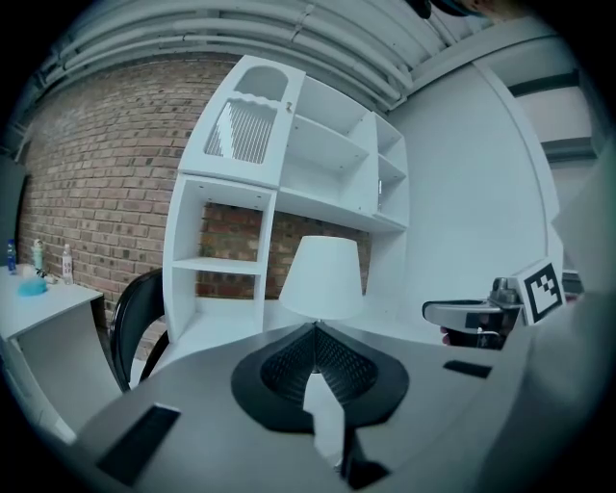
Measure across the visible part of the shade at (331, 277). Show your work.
Physical span: about 16.1 cm
Edge pixels: (288, 274), (360, 280)
Span in pixels = sqrt((360 - 288)^2 + (280 - 274)^2) = 72 px
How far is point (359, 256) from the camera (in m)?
0.937
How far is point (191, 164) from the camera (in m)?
0.295
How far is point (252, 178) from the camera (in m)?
0.367
